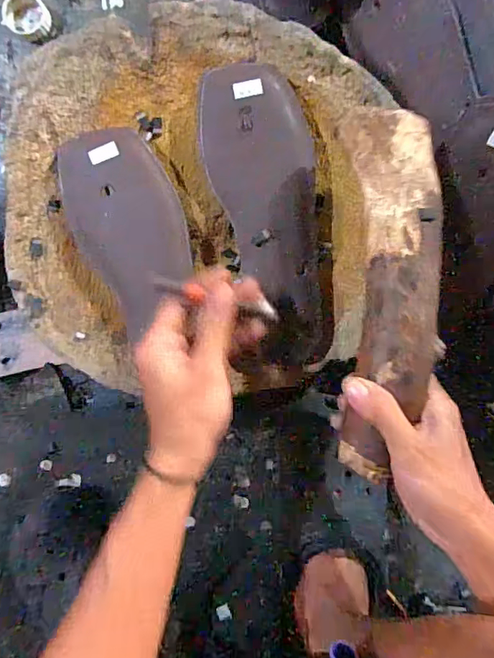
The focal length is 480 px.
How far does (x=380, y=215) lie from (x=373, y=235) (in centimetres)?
1.5

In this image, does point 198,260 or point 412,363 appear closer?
point 412,363

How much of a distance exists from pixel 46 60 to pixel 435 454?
1.448ft

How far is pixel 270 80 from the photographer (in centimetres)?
38.7

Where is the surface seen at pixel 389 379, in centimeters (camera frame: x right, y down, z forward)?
(9.9, 3.3, 33.6)

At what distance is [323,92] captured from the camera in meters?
0.40

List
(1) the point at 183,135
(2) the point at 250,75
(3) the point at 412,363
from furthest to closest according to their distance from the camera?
(1) the point at 183,135
(2) the point at 250,75
(3) the point at 412,363

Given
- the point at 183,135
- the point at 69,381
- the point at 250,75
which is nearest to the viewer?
the point at 250,75

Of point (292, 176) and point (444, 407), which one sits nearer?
point (444, 407)

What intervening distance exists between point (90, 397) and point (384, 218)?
34.6 centimetres

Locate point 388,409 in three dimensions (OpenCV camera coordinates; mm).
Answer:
(96, 52, 330)

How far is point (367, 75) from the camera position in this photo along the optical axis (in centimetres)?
39.5

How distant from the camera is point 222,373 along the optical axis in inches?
13.83

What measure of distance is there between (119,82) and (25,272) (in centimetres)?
18.8

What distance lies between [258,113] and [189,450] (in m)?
0.28

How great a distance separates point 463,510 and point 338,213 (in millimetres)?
249

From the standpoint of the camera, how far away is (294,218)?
416mm

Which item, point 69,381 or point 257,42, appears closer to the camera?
point 257,42

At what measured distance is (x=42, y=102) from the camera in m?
0.41

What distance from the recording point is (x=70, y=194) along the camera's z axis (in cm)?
41.5

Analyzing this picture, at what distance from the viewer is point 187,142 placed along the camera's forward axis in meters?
0.42

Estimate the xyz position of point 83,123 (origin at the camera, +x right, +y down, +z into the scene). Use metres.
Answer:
(-0.145, -0.185, 0.415)

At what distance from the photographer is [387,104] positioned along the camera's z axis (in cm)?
39.8
